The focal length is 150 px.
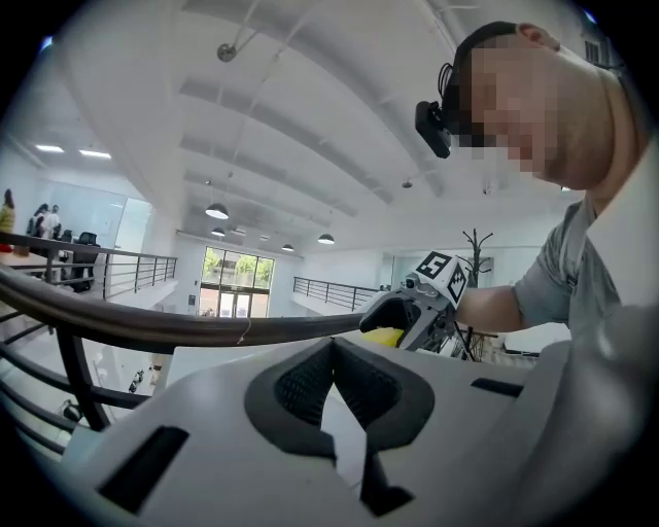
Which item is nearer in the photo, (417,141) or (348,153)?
(417,141)

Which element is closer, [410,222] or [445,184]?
[445,184]

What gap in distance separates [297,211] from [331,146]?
300.7 centimetres

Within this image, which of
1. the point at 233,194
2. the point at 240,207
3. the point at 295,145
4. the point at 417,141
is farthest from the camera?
the point at 240,207

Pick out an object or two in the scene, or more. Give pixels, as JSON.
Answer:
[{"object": "cob", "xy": [385, 338]}]

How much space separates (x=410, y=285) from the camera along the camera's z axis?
26.0cm

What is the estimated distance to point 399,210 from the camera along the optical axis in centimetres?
446.4

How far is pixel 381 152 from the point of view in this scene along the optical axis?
2716 mm

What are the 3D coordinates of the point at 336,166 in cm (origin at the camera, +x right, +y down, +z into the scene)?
(11.7, -212.0, 312.1)

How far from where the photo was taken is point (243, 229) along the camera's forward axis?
546.5 cm

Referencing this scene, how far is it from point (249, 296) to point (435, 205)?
7.989 metres

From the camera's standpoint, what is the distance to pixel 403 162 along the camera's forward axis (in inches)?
108.39

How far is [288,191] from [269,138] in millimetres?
1902

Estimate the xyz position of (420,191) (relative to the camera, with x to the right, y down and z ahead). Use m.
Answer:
(2.406, -1.877, 3.627)

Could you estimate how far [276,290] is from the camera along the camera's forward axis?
6730 mm

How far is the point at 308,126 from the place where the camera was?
2.315 meters

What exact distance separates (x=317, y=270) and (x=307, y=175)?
3707mm

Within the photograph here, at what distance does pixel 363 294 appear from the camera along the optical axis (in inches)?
194.70
